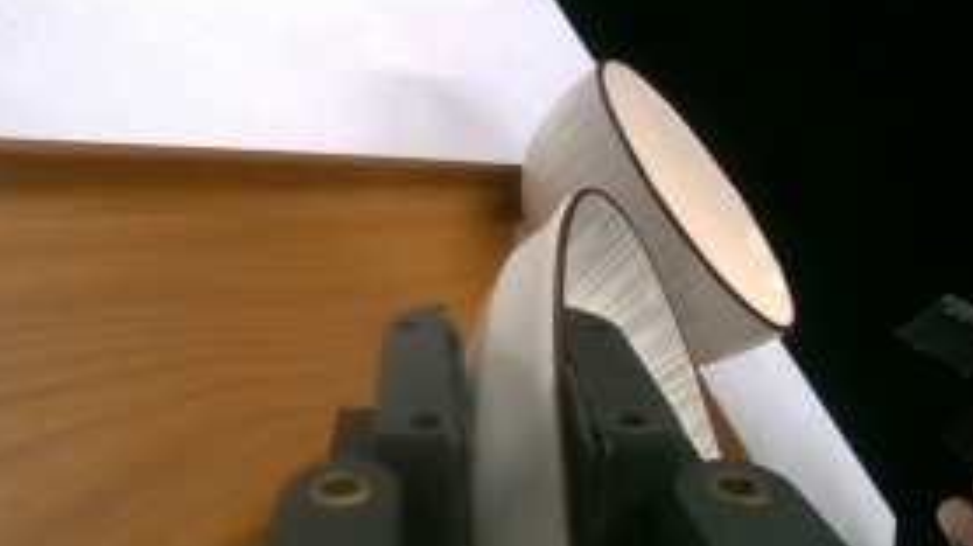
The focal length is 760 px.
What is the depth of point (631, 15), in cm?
122.0
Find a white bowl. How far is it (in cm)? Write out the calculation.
Location: (617, 145)
Edge pixels: (549, 117), (769, 337)
Span in the image = sqrt((769 - 549)**2 + (337 - 117)**2) = 311 px
Real span ~ 9.9 cm
Depth = focal length * real span / span in the image = 760 * 9.9 / 311 = 24.2 cm
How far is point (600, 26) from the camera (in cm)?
124.8
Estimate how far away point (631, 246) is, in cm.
17.9
